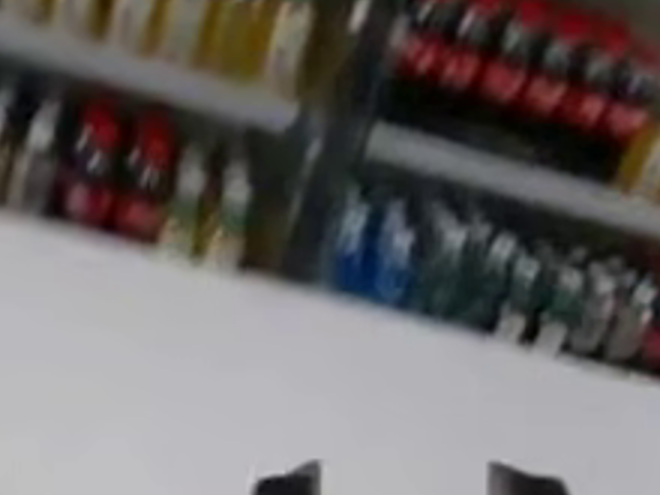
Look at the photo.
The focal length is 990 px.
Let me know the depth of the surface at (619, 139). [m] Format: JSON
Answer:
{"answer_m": 1.55}
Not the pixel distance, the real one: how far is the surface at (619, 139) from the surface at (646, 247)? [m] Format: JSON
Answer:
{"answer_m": 0.34}
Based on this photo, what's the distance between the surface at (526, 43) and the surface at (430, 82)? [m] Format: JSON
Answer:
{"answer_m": 0.16}
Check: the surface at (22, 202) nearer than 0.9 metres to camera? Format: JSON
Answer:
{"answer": false}
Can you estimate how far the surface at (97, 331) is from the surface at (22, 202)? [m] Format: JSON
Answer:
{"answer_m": 0.96}
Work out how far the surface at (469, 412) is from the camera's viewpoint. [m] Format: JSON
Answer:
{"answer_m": 0.57}
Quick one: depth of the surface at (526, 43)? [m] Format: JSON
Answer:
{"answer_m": 1.47}
